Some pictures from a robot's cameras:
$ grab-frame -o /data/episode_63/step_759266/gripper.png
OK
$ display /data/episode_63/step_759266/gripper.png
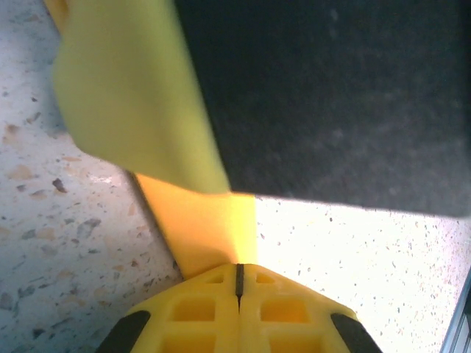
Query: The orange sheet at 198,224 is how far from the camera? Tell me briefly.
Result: Looks like 8.2 cm.
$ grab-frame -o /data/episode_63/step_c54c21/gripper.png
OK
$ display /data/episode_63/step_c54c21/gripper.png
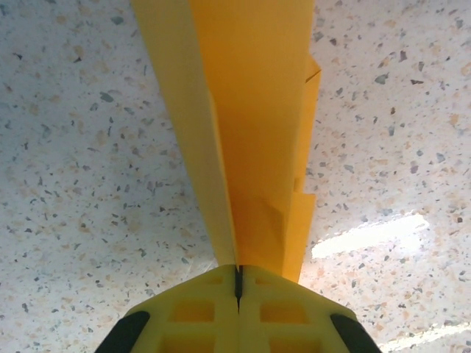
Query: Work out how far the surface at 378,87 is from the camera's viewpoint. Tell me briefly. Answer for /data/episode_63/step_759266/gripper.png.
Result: Maybe 3.2 cm.
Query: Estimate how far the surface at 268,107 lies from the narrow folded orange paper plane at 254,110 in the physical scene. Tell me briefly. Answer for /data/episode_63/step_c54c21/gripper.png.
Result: 0.5 cm or so.
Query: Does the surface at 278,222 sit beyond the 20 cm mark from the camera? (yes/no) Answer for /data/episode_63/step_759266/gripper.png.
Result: no
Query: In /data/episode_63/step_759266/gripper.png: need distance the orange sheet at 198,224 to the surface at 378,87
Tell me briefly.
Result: Close to 6.2 cm.
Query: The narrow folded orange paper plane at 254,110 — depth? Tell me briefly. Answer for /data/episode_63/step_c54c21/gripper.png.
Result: Approximately 10.1 cm.
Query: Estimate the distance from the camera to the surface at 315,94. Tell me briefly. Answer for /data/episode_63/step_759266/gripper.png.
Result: Its depth is about 3.2 cm.
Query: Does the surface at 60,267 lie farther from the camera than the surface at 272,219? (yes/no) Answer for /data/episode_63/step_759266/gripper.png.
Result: no
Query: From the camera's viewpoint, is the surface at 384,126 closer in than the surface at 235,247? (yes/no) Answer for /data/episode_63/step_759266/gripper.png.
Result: yes
